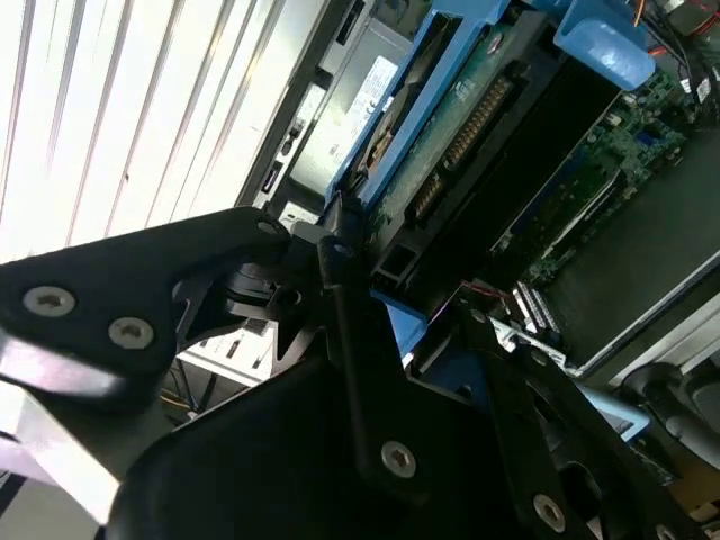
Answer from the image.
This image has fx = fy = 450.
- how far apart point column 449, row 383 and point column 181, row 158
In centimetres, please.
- 46 centimetres
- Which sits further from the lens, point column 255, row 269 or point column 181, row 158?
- Point column 181, row 158
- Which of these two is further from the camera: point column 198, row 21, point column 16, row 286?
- Point column 198, row 21
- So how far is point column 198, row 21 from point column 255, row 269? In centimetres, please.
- 40 centimetres
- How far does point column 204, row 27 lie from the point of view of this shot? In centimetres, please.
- 42 centimetres
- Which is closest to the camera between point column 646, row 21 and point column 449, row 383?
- Point column 449, row 383
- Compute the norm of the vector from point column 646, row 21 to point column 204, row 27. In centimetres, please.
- 38 centimetres
